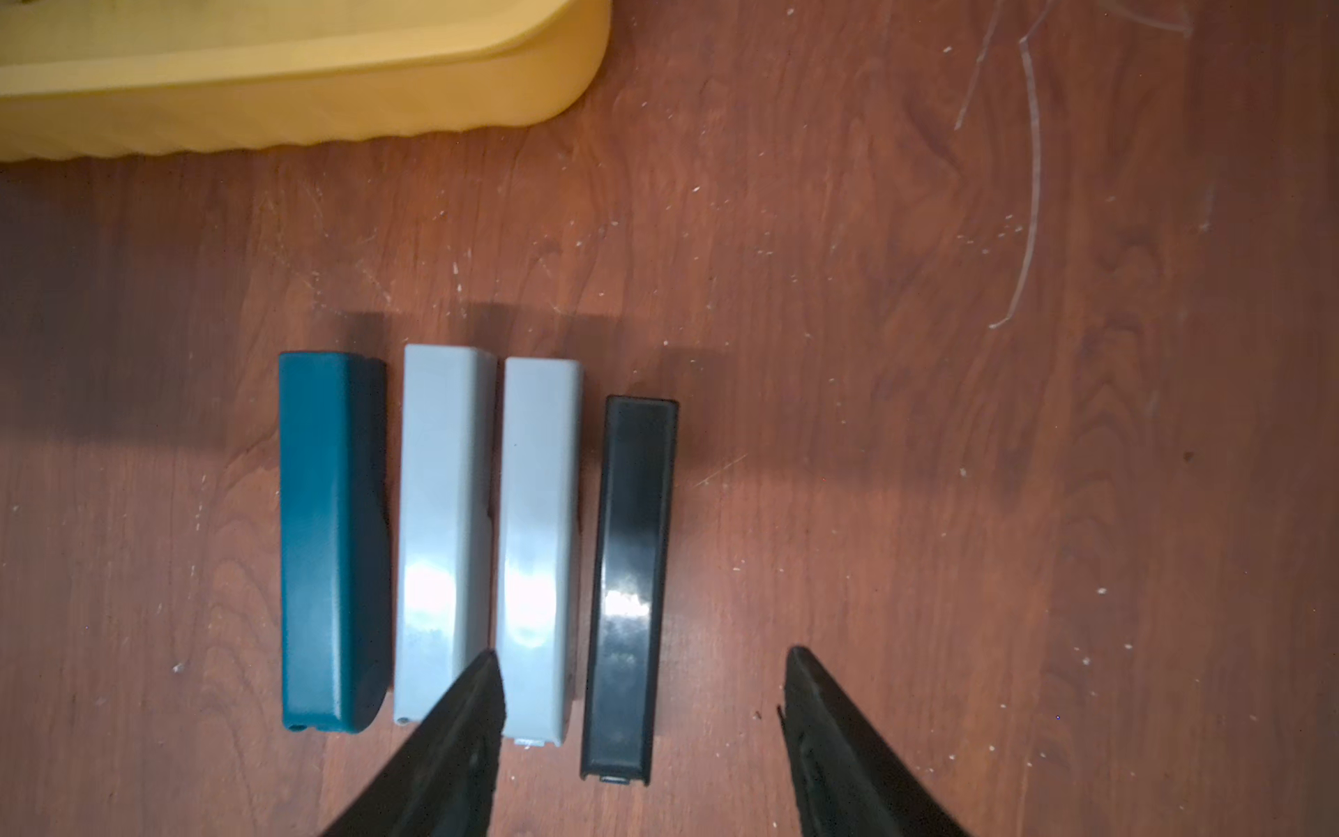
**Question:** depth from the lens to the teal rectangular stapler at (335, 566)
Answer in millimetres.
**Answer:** 177 millimeters

